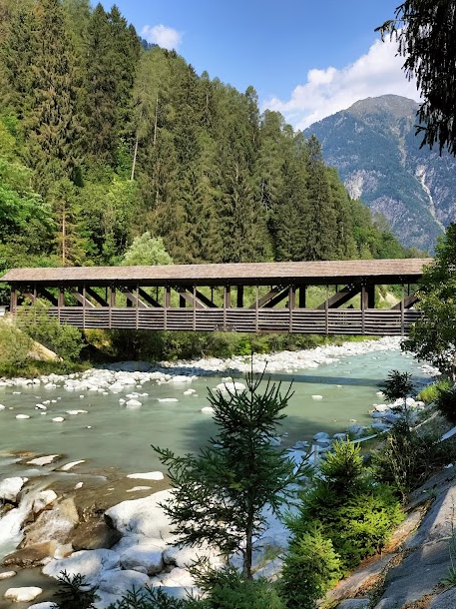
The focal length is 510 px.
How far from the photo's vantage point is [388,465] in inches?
231

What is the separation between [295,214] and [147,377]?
29.1m

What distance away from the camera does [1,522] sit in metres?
7.43

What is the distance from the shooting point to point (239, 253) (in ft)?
130

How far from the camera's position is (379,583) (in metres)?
3.58

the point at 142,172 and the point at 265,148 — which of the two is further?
the point at 265,148

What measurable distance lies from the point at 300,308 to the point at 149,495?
39.5 feet

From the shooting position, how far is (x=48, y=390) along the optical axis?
56.5 ft

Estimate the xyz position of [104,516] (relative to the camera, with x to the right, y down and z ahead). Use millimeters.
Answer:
(-1734, 2971, 7082)

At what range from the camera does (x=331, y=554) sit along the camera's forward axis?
4133mm

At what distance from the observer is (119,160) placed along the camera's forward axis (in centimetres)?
4255

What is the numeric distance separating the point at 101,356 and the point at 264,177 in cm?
2875

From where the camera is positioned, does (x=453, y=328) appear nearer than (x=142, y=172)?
Yes

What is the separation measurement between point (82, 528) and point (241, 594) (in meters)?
5.04

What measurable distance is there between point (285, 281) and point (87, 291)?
10092 mm

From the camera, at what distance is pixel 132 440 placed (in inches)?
442

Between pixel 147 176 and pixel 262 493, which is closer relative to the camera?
pixel 262 493

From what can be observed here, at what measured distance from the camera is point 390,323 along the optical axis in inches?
671

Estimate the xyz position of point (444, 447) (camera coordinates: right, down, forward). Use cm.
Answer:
(259, 171, 606)

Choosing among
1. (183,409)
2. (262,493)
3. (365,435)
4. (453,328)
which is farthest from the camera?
(183,409)

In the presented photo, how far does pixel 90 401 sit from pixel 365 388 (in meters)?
9.38

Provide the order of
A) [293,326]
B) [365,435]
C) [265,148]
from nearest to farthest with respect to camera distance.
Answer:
[365,435], [293,326], [265,148]

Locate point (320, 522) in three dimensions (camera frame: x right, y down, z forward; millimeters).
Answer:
(827, 1942, 4512)
